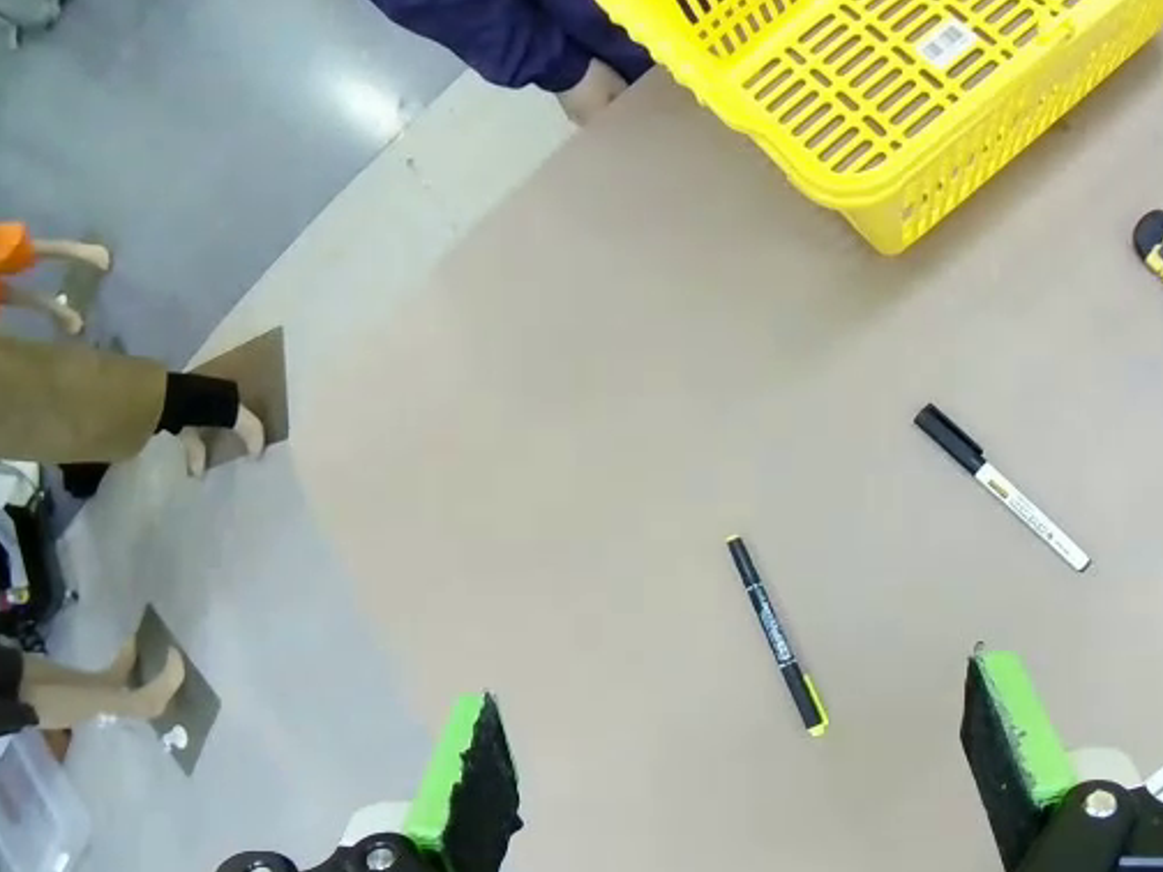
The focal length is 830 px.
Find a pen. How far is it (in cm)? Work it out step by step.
Location: (774, 635)
Edges: (734, 539), (822, 734)
Size in the image = sqrt((822 - 734)^2 + (734 - 539)^2) = 214 px
Real size ≈ 13.5 cm
Depth = focal length * real size / size in the image = 830 * 13.5 / 214 = 52.4 cm
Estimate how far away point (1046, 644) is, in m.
0.464
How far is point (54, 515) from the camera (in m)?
2.064
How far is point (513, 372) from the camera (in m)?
0.586
